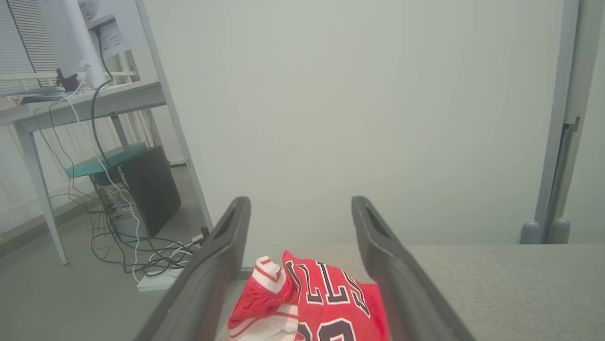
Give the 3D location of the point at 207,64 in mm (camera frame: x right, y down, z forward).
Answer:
(-253, -284, 699)

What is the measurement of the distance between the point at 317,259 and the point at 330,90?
409mm

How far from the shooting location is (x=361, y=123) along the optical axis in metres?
0.671

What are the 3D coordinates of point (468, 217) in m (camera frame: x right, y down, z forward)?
(0.448, 0.126, 0.695)

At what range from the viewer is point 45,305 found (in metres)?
1.074

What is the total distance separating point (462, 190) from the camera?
0.673 metres

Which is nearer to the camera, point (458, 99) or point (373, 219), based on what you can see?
point (373, 219)

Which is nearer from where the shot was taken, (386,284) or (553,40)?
(386,284)

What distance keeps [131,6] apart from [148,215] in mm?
1055

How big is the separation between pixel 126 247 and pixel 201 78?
3.895ft

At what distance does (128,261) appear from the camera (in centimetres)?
128.6

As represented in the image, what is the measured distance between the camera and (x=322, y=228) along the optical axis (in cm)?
80.8

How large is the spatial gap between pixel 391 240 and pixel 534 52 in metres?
0.711

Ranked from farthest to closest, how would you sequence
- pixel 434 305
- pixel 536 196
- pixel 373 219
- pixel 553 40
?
pixel 536 196
pixel 553 40
pixel 373 219
pixel 434 305

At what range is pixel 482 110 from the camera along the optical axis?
1.957ft

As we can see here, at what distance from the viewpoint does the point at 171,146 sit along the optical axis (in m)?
3.049

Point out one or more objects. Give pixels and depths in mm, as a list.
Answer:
- jersey (325,315): 268 mm
- computer tower (143,185): 1453 mm

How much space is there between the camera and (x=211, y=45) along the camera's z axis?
67.6 cm
